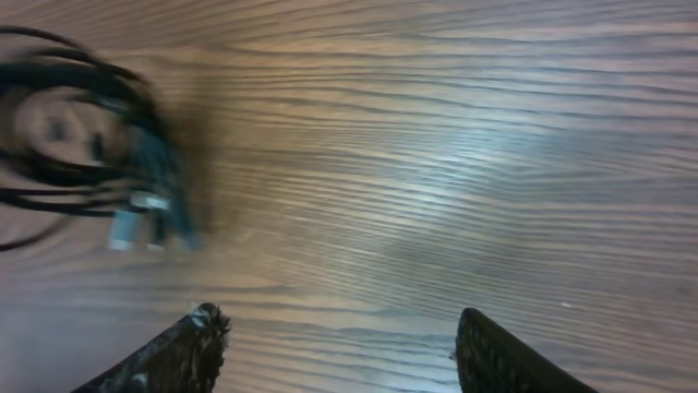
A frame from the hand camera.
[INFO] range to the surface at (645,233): 7 inches
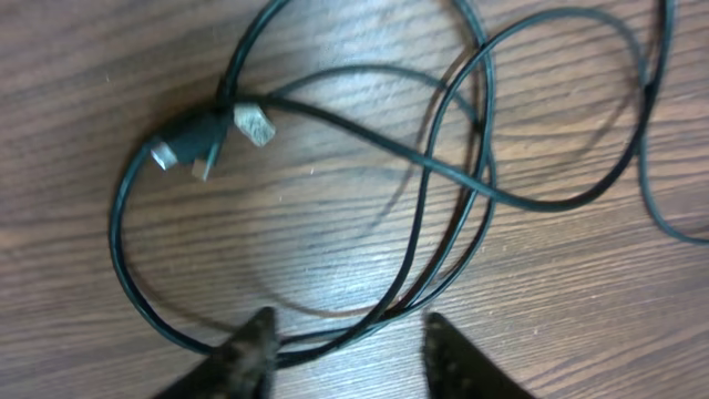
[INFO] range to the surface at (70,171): 6 inches
